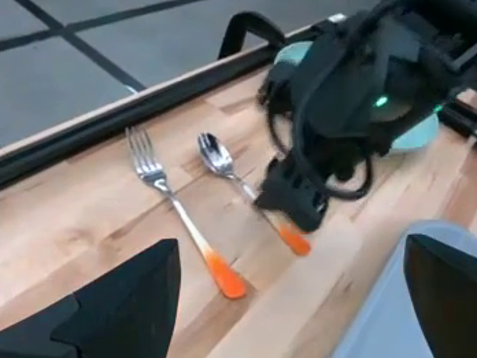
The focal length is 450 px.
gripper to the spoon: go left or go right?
left
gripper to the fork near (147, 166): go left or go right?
left
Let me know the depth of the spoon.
485 millimetres
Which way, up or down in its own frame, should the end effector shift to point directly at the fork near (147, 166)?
down
